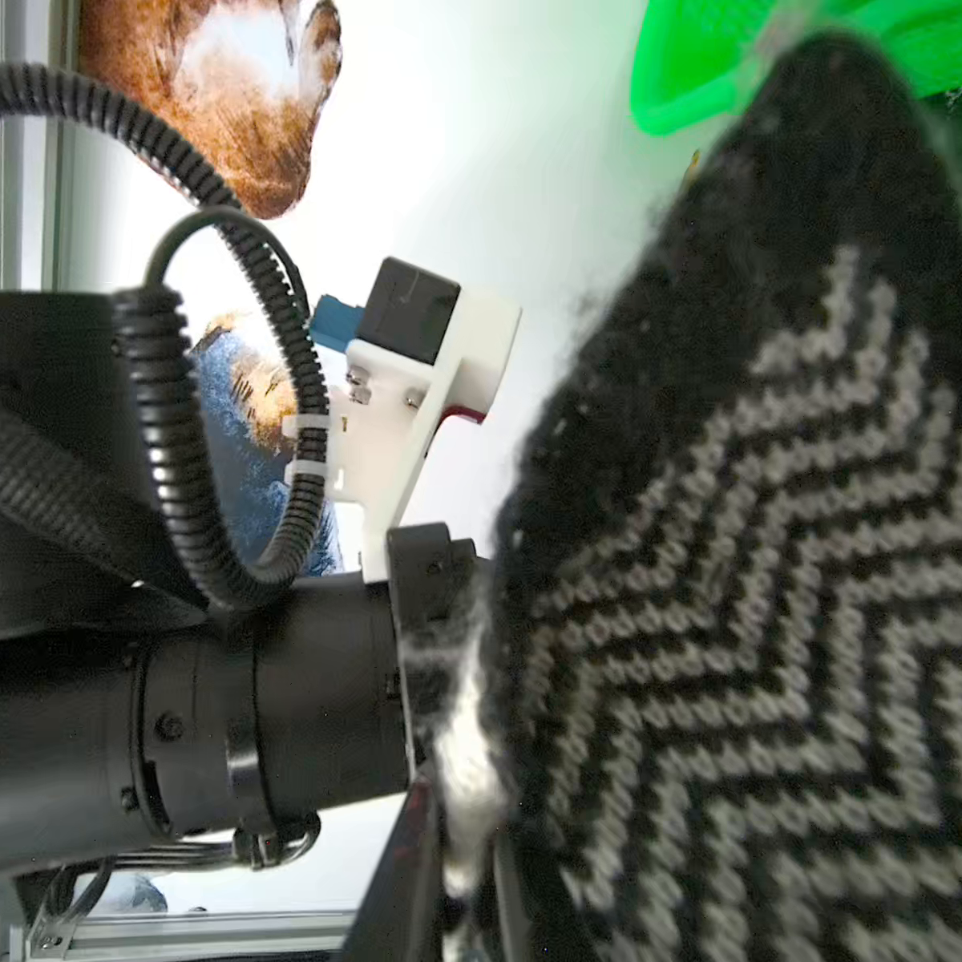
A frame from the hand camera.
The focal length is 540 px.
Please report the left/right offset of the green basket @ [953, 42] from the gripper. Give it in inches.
6.7 inches right
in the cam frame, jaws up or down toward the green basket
Up
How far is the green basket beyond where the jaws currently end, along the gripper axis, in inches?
7.0 inches
